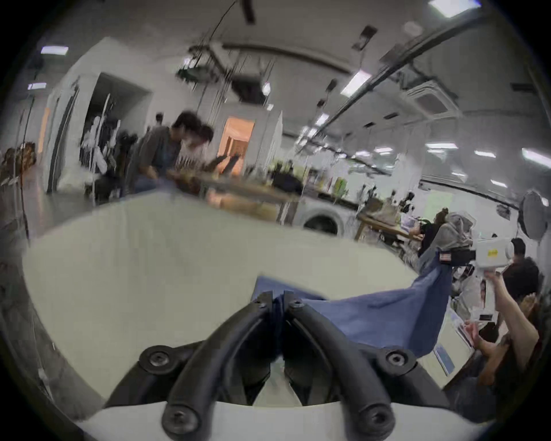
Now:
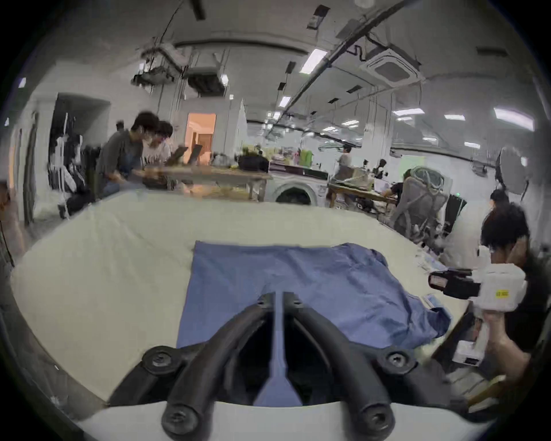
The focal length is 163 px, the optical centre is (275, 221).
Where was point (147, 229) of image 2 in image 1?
[179, 239]
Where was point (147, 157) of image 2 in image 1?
[183, 157]
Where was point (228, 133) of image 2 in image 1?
[263, 144]
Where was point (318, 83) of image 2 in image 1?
[357, 106]
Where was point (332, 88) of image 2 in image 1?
[370, 112]
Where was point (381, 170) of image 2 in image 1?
[408, 203]
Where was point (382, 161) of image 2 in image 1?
[411, 194]
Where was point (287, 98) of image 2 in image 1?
[325, 117]
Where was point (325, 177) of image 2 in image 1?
[356, 209]
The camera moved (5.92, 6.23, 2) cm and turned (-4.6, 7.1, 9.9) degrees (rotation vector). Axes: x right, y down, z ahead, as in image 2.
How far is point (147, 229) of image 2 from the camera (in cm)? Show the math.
Match in image 1: (179, 239)
Lens distortion: too large to triangulate
Depth ≈ 48.0 cm
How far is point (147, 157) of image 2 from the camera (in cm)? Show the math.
Match in image 1: (183, 157)
Lens distortion: too large to triangulate
Depth ≈ 124.8 cm
